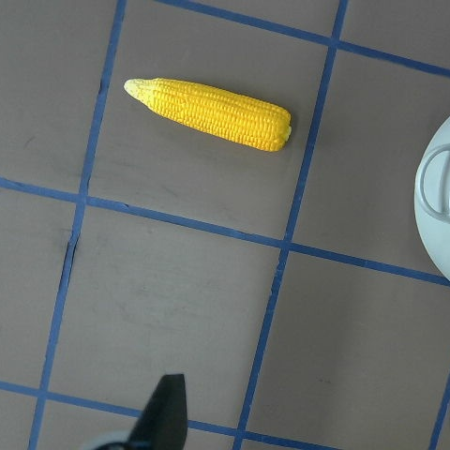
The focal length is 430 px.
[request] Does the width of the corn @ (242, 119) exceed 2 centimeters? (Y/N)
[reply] Y
